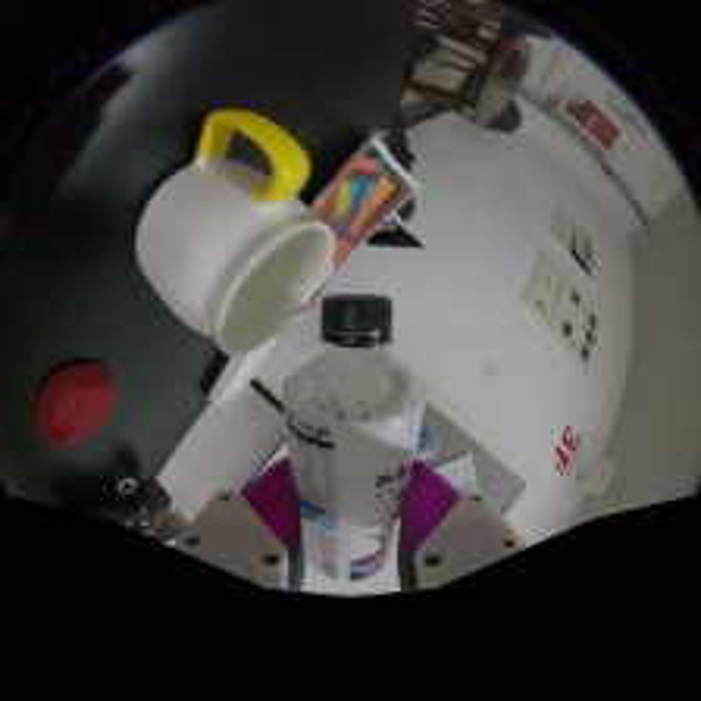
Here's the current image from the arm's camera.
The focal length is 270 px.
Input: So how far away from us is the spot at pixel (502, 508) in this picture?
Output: Roughly 104.5 centimeters.
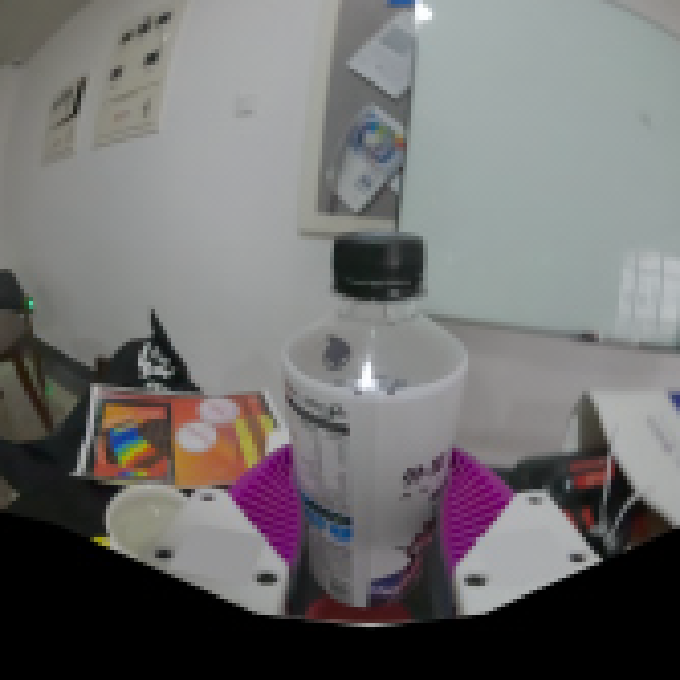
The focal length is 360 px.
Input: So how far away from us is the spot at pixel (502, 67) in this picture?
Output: Roughly 50.1 centimeters.
